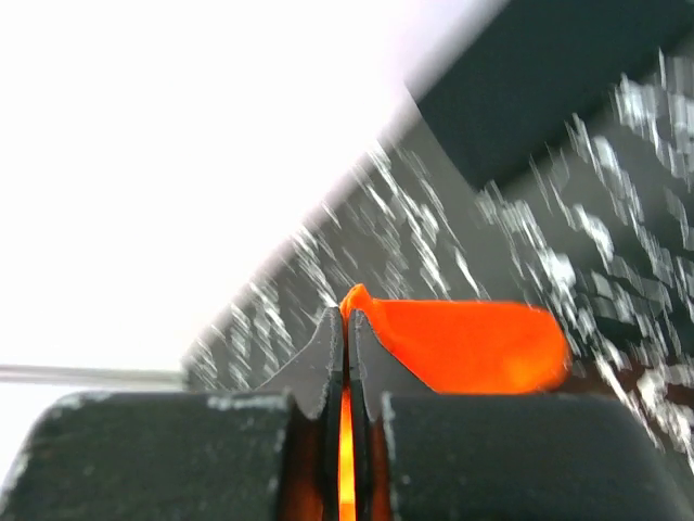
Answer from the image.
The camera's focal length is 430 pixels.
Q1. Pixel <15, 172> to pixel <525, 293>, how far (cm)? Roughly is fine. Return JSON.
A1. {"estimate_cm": 66}

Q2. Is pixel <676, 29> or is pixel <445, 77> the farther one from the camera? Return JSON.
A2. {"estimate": "pixel <445, 77>"}

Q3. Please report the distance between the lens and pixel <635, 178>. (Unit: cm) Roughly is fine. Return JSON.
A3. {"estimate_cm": 43}

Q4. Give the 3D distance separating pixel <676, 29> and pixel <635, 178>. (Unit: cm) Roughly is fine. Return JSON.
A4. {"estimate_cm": 15}

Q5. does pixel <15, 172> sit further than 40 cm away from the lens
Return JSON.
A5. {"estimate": true}

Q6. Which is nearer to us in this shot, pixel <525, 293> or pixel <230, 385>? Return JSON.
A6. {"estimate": "pixel <525, 293>"}

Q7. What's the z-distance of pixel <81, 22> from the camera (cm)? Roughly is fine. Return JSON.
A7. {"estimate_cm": 45}

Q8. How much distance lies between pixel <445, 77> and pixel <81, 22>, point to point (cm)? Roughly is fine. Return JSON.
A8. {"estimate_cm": 46}

